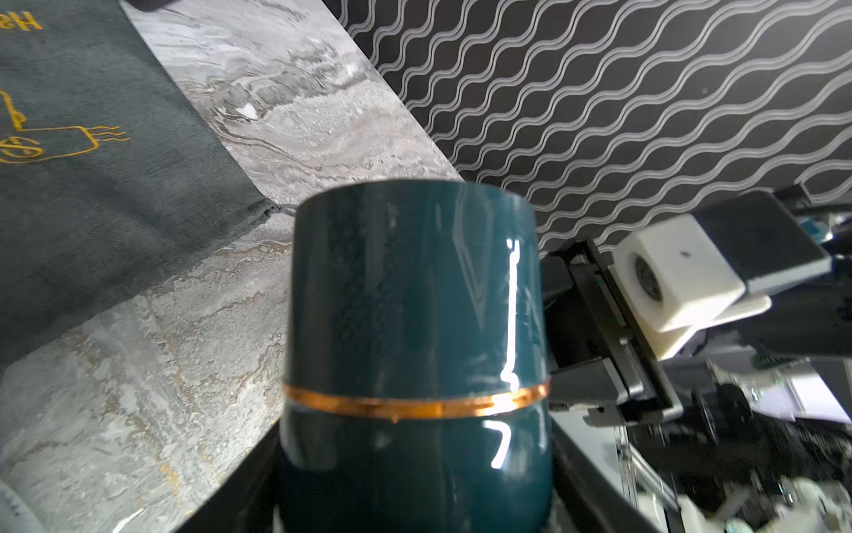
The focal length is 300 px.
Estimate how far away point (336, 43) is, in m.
0.489
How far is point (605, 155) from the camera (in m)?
0.554
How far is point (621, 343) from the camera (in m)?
0.173
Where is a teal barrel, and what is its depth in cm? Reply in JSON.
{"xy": [415, 314], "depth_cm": 5.8}
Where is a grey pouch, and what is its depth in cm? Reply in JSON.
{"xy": [92, 185], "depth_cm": 21.6}
